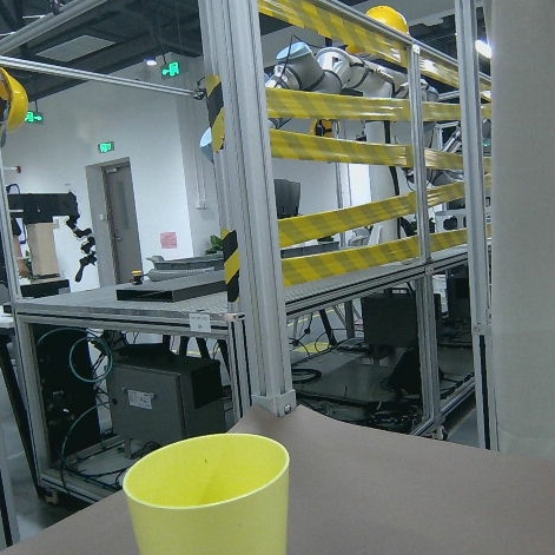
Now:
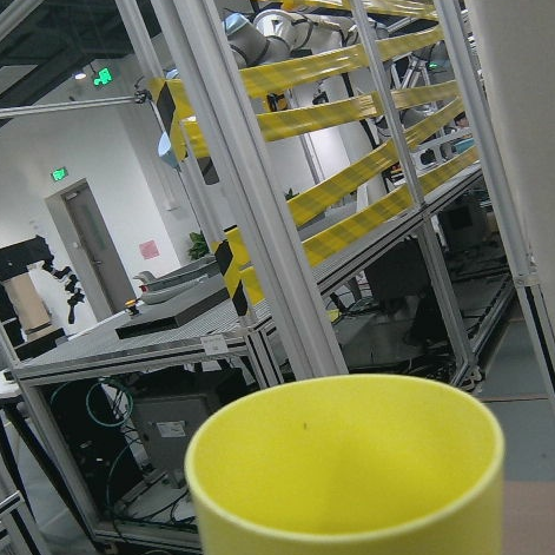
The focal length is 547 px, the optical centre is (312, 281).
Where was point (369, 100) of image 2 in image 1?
[403, 151]
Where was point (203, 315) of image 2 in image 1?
[198, 297]
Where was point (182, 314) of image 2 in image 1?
[179, 291]
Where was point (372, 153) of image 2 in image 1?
[392, 199]
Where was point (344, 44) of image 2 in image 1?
[393, 96]
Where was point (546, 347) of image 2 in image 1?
[485, 393]
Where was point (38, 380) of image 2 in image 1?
[33, 317]
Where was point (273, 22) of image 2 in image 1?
[334, 59]
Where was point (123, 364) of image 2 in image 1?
[113, 321]
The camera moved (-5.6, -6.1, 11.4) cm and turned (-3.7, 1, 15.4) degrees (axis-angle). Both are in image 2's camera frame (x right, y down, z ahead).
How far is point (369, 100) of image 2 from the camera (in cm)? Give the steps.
In image 1: (403, 151)
Lens distortion: small
With the camera's turn undone = (403, 151) rotated by (3.7, -1, -15.4) degrees = (352, 95)
Parallax in x = 352 - 369 = -17 px
Pixels from centre = 352 - 312 = 40 px
Depth = (focal length × move right - pixels from centre × move ahead) / parallax = (547 × (-5.6) - 40 × 11.4) / (-17) = (-3063.2 - 456) / (-17) = -3519.2 / (-17) = 207.0 cm
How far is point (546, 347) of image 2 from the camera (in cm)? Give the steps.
In image 1: (485, 393)
Lens distortion: small
With the camera's turn undone = (485, 393) rotated by (3.7, -1, -15.4) degrees = (492, 309)
Parallax in x = 492 - 546 = -54 px
Pixels from centre = 492 - 312 = 180 px
Depth = (focal length × move right - pixels from centre × move ahead) / parallax = (547 × (-5.6) - 180 × 11.4) / (-54) = (-3063.2 - 2052) / (-54) = -5115.2 / (-54) = 94.7 cm
